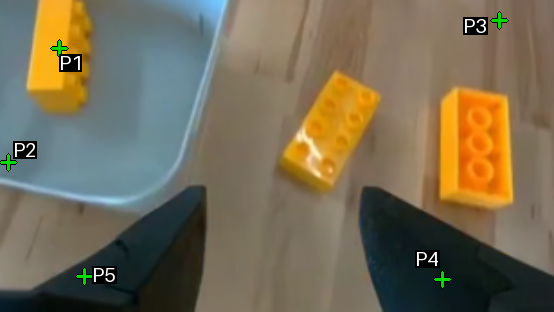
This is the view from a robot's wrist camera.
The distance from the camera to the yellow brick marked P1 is 22.8 cm.
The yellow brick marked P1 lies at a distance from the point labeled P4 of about 22.7 cm.
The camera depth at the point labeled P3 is 30.6 cm.
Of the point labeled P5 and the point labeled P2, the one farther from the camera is the point labeled P2.
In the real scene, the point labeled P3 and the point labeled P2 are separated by 33.0 cm, point to point.
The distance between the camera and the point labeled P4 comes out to 7.4 cm.
